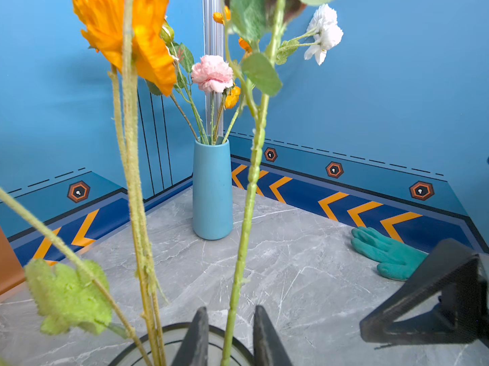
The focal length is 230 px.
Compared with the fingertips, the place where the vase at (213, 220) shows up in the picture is higher.
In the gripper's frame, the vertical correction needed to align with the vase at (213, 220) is 199 mm down.
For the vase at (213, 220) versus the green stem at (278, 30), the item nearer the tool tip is the green stem.
